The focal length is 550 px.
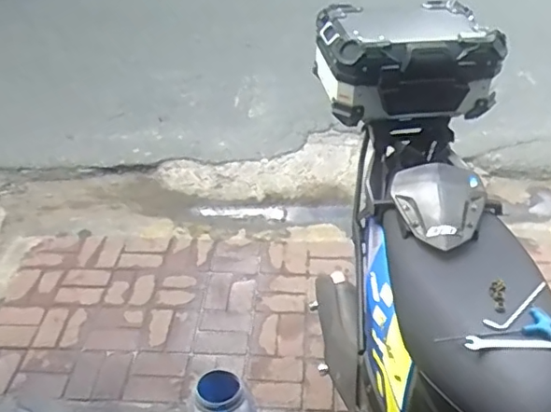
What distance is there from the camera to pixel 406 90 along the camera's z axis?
1290mm

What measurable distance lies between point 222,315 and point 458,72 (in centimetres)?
130.1

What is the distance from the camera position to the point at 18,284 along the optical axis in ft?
7.99

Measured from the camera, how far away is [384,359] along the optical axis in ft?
3.84

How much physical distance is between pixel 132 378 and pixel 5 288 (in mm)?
809

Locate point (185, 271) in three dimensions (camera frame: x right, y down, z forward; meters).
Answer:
(-0.387, 0.283, 2.375)

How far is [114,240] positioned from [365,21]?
1595 millimetres

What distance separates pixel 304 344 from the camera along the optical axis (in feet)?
6.60

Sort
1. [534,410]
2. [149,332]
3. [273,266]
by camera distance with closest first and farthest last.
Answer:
[534,410] → [149,332] → [273,266]

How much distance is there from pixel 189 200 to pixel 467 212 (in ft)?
5.99

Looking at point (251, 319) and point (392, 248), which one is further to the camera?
point (251, 319)

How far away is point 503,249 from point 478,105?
0.44 m

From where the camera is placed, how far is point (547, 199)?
263.1cm

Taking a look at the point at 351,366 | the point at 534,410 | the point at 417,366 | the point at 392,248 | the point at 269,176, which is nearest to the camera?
the point at 534,410

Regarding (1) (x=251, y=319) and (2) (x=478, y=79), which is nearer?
(2) (x=478, y=79)

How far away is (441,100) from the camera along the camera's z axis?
1343 millimetres

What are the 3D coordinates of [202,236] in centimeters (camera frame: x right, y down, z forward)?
(-34.1, 14.1, 257.4)

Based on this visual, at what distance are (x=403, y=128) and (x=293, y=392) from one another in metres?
0.98

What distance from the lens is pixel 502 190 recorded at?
8.845 ft

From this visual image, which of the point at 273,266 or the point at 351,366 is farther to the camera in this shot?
the point at 273,266

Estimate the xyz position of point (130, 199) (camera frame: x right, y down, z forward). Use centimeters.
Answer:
(-74.5, -3.1, 283.4)

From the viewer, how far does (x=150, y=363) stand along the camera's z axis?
199.7 cm

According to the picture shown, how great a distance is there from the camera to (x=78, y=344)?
2.10m
